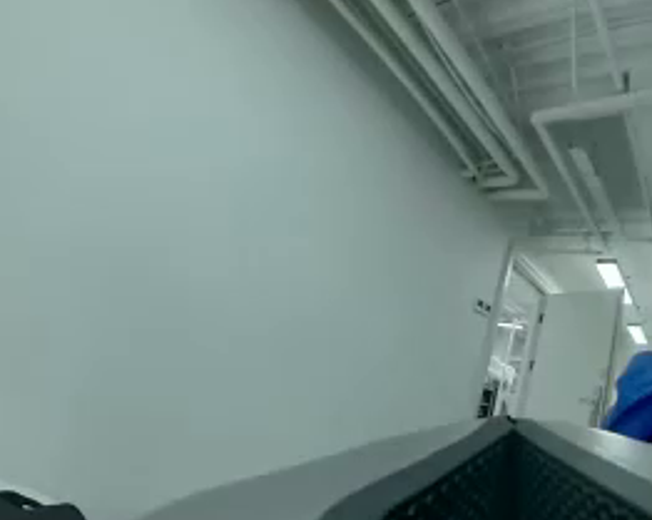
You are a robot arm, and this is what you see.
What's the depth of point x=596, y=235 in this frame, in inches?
around 105.8 inches
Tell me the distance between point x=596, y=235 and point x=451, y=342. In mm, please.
around 1721 millimeters
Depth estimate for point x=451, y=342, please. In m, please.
around 2.399 meters
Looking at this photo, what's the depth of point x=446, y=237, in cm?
around 237.1 centimeters
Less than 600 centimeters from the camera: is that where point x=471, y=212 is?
yes
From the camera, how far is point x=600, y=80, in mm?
around 1555 millimeters
